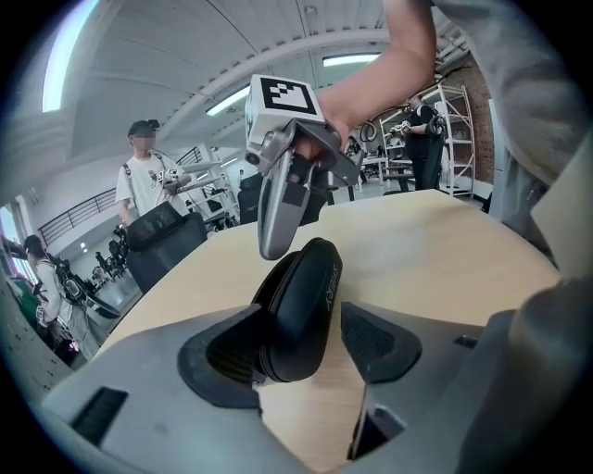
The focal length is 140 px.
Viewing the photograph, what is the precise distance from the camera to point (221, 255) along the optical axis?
0.412 meters

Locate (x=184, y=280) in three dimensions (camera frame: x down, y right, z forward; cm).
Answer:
(12.8, -32.6, 32.3)

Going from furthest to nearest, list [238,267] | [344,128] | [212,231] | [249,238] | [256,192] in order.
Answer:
[212,231] > [256,192] > [249,238] > [238,267] > [344,128]

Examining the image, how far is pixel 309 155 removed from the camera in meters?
0.136

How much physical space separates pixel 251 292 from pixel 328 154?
0.817 ft

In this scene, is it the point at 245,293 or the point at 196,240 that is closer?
the point at 245,293

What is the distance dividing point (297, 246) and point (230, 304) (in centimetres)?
19.5

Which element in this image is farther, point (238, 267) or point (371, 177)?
point (371, 177)

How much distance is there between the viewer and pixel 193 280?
0.316 metres

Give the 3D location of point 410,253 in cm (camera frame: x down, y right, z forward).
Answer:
(3.0, 19.2, 20.6)

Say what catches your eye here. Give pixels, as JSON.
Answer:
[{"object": "black glasses case", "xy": [301, 305]}, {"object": "standing person", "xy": [149, 180]}]

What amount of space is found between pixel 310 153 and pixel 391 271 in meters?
0.201

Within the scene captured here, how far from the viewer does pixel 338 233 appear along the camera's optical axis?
33.2cm

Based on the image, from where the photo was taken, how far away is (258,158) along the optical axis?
138 millimetres

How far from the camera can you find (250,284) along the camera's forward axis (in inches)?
10.19

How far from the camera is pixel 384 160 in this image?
283.8cm

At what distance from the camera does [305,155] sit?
5.25 inches

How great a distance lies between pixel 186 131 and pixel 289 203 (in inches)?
168.79
